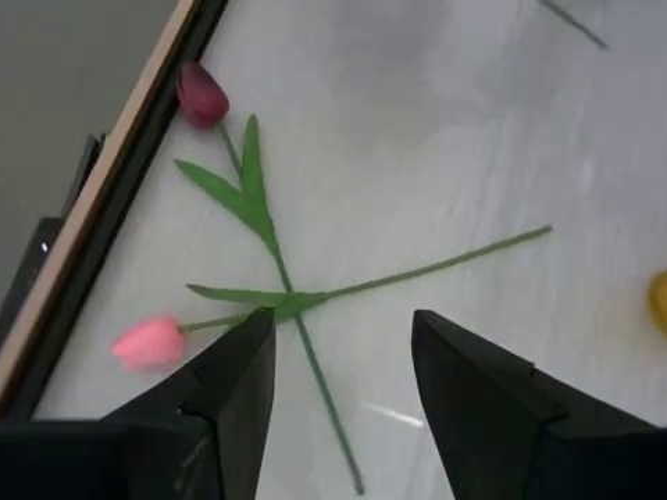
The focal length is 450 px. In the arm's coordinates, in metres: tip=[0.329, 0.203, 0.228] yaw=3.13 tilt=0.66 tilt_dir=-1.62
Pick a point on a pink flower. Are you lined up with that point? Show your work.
Pink flower: at (150, 340)
Spot straight below the gripper: (316, 377)
Offset right in the picture ≈ -0.110 m
Offset up in the picture ≈ 0.022 m
Picture right, in the arm's axes = (cos(yaw), sin(yaw)) = (cos(3.13), sin(3.13)) = (-1.000, 0.012)
Picture up, in the arm's axes = (-sin(yaw), cos(yaw)) = (-0.012, -1.000)
Move = offset right × picture right + offset up × picture up = -0.110 × (-1.000, 0.012) + 0.022 × (-0.012, -1.000) = (0.110, -0.023) m
New position = tip + move = (0.329, 0.203) + (0.110, -0.023) = (0.439, 0.180) m
Length of the move = √(0.110² + (-0.023)²) = 0.112 m
Lined up (within 0.02 m)? 0.112 ≥ 0.02, so no
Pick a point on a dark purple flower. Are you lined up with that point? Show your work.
Dark purple flower: at (202, 95)
Spot straight below the gripper: (316, 377)
Offset right in the picture ≈ -0.085 m
Offset up in the picture ≈ 0.202 m
Picture right, in the arm's axes = (cos(yaw), sin(yaw)) = (cos(3.13), sin(3.13)) = (-1.000, 0.012)
Picture up, in the arm's axes = (-sin(yaw), cos(yaw)) = (-0.012, -1.000)
Move = offset right × picture right + offset up × picture up = -0.085 × (-1.000, 0.012) + 0.202 × (-0.012, -1.000) = (0.083, -0.203) m
New position = tip + move = (0.329, 0.203) + (0.083, -0.203) = (0.412, 0.000) m
Length of the move = √(0.083² + (-0.203)²) = 0.219 m
Lined up (within 0.02 m)? 0.219 ≥ 0.02, so no
